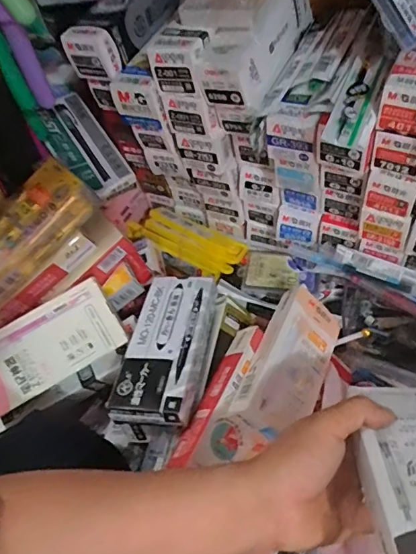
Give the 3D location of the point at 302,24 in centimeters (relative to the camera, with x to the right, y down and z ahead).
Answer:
(9.7, -26.2, 47.5)

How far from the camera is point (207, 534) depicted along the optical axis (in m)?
0.299

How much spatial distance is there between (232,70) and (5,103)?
0.782ft

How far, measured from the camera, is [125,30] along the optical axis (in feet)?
1.537

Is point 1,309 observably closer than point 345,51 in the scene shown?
No

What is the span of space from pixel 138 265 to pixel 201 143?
5.82 inches

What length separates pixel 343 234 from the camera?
0.506 metres

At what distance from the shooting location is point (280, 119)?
416 mm

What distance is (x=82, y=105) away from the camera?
60.9 cm

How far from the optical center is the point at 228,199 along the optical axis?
1.790ft

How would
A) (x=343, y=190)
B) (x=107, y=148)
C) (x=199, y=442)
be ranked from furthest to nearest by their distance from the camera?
(x=107, y=148) → (x=343, y=190) → (x=199, y=442)

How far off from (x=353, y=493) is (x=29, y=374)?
30.1 centimetres

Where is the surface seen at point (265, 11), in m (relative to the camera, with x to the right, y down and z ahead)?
(0.052, -0.239, 0.414)

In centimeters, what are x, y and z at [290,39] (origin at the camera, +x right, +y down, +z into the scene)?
(8.3, -23.9, 46.2)

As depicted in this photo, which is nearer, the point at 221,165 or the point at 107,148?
the point at 221,165

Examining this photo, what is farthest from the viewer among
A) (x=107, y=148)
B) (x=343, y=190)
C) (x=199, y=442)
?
(x=107, y=148)

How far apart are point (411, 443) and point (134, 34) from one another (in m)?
0.452

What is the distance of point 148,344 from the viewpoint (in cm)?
44.5

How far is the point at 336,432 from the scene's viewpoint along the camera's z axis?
0.317m

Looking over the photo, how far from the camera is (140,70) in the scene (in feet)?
1.511

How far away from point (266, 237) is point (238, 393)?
227 millimetres

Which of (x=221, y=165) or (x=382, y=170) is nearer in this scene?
(x=382, y=170)

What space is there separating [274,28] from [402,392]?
0.339 m
